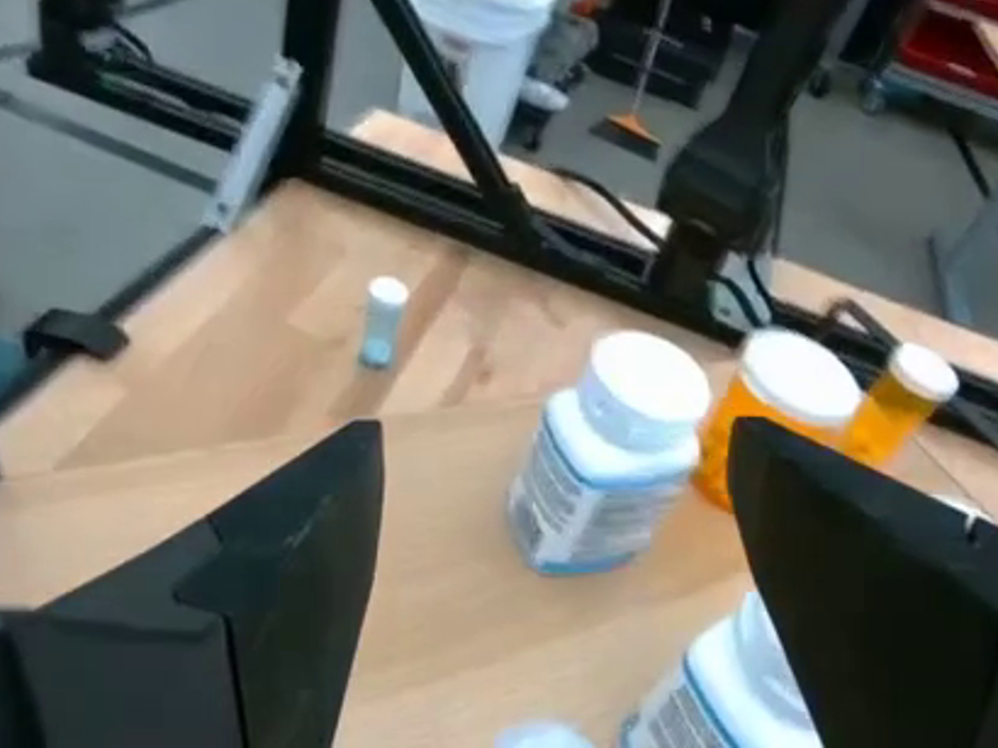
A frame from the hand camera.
[request] Suppose a bug flipped the camera feed horizontally. Would the bottle at <612, 459> then show up to the left or right of the white cap at <802, 381>?
A: left
B: right
[reply] B: right
[request] If you reflected this image in a mirror held along its side edge, would the reflection show the white cap at <802, 381> to the right or left of the bottle at <612, 459>?
A: right
B: left
[reply] B: left
